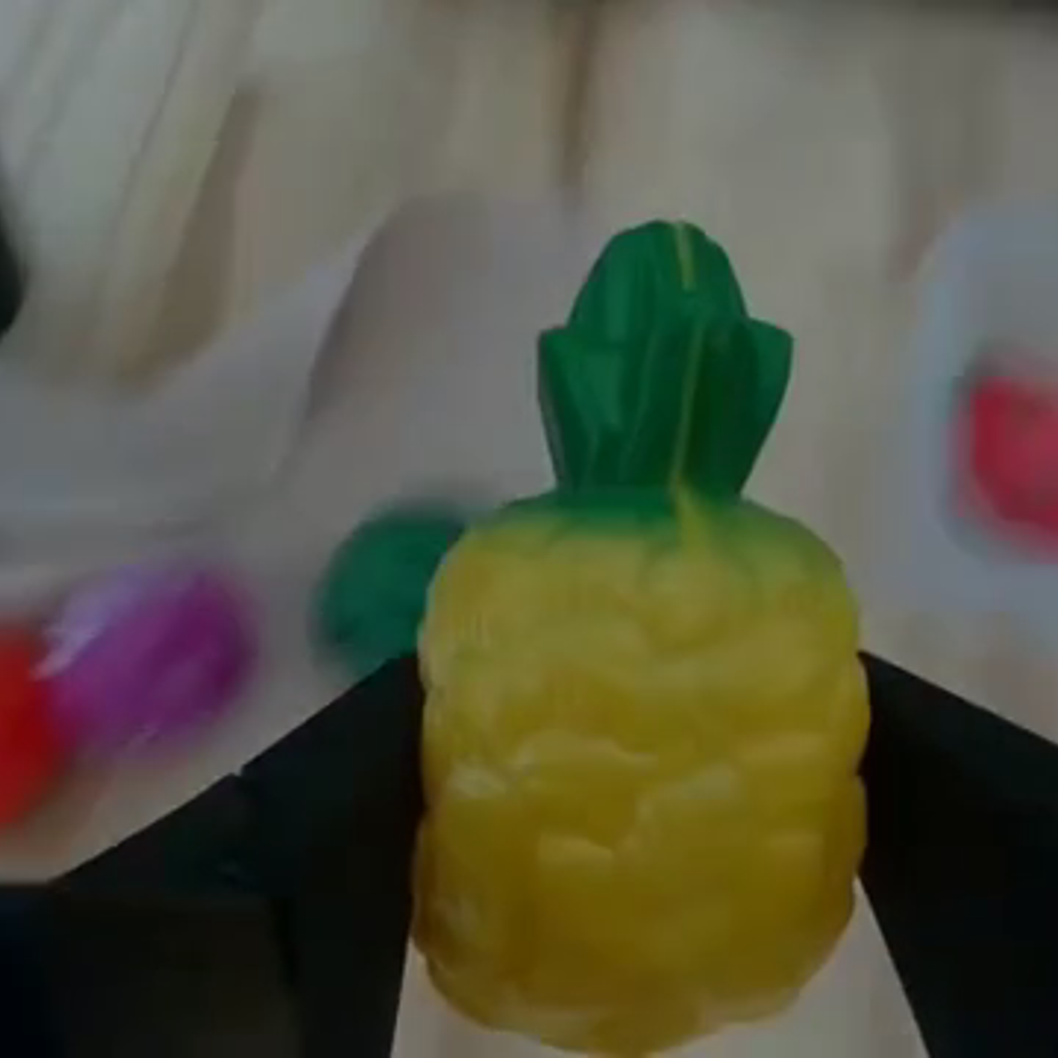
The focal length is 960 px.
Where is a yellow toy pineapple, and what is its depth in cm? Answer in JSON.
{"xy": [642, 756], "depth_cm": 7.6}
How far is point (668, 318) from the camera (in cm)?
8.8
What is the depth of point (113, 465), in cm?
29.1
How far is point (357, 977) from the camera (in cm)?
7.5
